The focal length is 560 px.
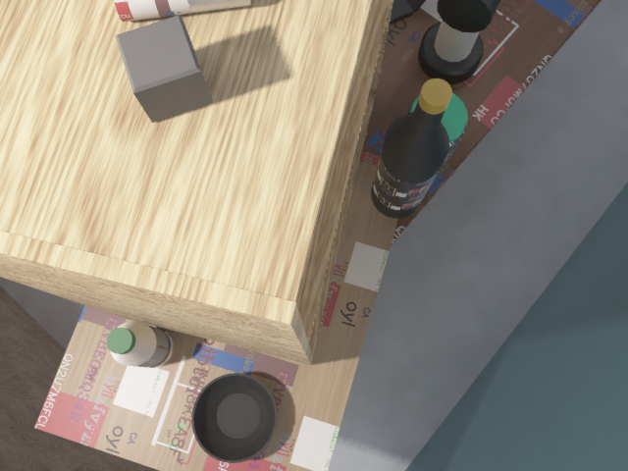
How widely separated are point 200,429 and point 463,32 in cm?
64.7

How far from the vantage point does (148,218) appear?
0.256m

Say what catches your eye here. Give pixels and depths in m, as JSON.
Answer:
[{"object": "block", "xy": [163, 69], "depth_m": 0.241}, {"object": "bowl", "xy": [234, 418], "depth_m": 0.749}, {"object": "bottle", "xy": [139, 344], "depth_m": 0.665}]

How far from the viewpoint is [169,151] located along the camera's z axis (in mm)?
264

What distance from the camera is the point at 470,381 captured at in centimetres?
146.2

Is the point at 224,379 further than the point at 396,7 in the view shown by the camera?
No

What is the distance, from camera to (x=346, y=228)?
81.9cm

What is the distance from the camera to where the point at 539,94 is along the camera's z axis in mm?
1674

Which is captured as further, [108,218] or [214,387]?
[214,387]

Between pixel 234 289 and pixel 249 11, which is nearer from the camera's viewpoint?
pixel 234 289

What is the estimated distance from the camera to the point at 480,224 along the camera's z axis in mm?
1572

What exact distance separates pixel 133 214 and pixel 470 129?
70.1 centimetres

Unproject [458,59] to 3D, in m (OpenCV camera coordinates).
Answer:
(0.219, -0.267, 0.843)

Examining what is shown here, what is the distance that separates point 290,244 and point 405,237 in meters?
1.340

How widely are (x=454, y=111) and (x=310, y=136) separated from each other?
1.760 ft

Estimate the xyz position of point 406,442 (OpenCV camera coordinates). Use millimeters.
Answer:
(238, 529, 1426)

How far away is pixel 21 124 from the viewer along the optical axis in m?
0.269

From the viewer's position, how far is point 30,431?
0.948 meters
